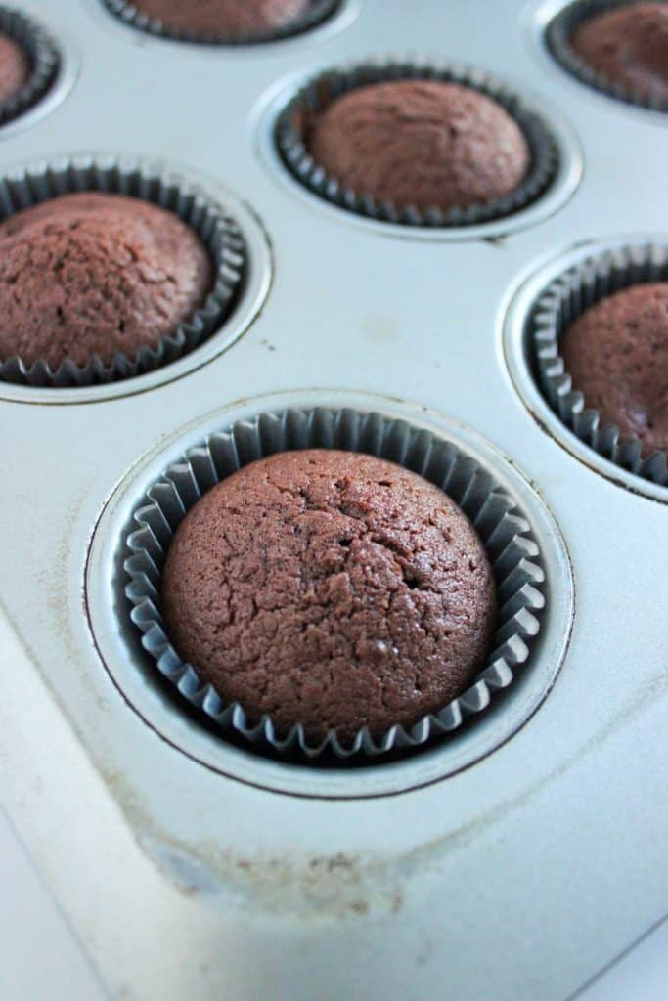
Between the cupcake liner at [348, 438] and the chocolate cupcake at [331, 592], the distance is 0.040 metres.
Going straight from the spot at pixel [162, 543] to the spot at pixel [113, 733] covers 0.040 metres.
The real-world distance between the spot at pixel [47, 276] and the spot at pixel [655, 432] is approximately 0.116 metres.
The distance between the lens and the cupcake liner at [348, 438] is 0.242 metres.
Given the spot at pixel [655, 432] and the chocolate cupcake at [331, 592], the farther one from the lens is the spot at pixel [655, 432].
